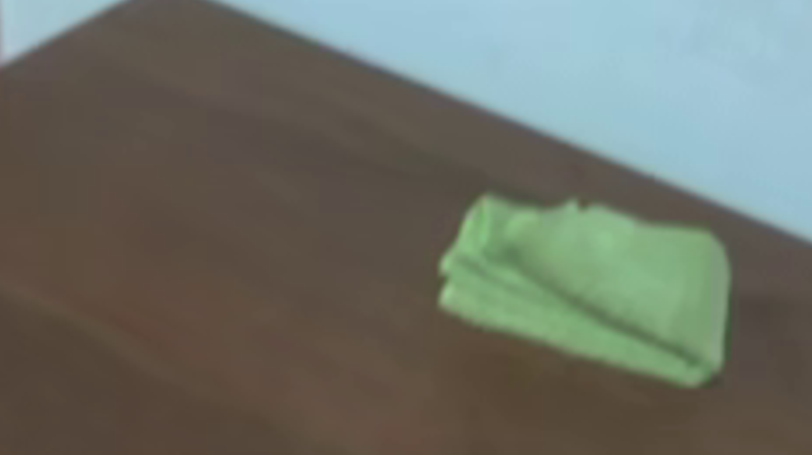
Q: From the camera, how far is the duller green cloth at [607, 285] in cm? Format: JSON
A: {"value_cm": 65.2}
Q: What would a ruler say the duller green cloth at [607, 285] is, lengthwise in cm? Format: JSON
A: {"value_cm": 15.9}
